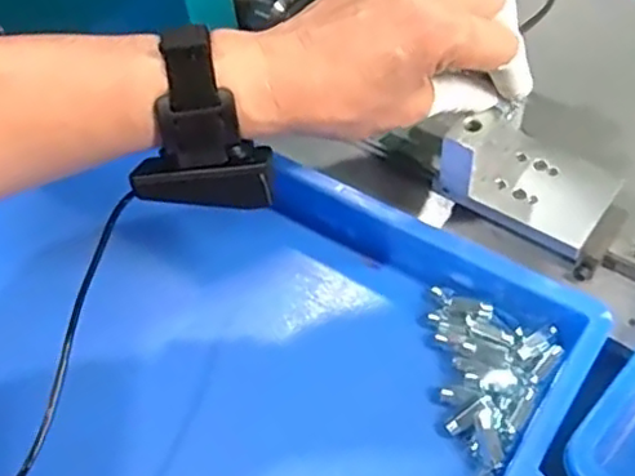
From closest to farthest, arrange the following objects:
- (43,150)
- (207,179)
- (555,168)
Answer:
1. (43,150)
2. (207,179)
3. (555,168)

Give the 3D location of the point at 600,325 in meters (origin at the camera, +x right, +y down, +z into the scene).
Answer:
(0.149, 0.046, 0.385)

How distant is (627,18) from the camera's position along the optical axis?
0.576m

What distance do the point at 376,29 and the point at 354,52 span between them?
14 mm

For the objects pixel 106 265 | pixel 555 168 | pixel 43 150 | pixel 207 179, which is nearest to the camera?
pixel 43 150

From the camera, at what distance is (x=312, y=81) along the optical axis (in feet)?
1.098

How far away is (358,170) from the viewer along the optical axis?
487 mm

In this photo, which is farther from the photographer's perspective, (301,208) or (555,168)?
(301,208)

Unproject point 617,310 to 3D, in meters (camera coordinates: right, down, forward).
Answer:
(0.167, 0.040, 0.408)

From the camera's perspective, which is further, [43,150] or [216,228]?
[216,228]

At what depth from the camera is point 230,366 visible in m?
0.428

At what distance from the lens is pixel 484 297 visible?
1.405 feet

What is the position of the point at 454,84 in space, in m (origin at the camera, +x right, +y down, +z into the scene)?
(0.071, -0.079, 0.378)

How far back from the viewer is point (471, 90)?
383 millimetres

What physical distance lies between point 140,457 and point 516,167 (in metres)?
0.265

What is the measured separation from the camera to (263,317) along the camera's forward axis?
448 mm

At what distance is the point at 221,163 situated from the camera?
0.369 metres

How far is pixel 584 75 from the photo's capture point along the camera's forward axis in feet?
1.990

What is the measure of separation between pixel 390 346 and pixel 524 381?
0.258 ft

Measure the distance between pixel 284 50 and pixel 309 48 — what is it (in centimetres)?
1.2

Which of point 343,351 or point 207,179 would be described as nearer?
point 207,179

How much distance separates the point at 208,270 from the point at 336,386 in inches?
4.51

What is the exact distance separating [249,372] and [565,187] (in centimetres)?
20.9
